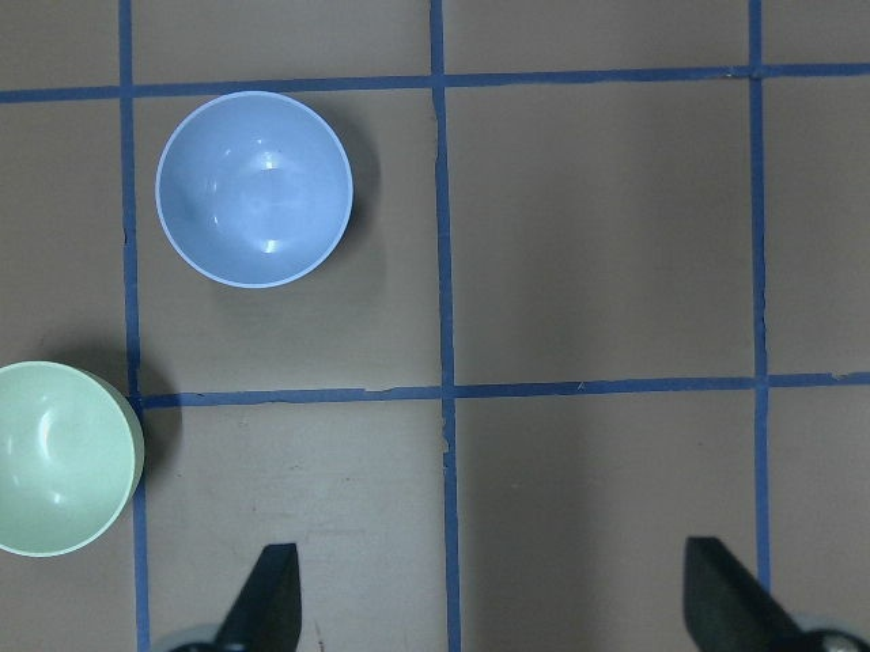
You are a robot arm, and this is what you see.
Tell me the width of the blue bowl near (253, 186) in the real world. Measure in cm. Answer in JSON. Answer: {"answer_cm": 14}
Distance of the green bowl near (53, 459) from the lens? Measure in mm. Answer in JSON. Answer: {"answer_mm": 482}
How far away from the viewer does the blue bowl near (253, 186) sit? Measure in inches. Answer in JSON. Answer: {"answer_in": 19}
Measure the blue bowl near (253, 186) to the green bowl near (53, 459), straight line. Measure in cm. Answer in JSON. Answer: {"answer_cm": 26}
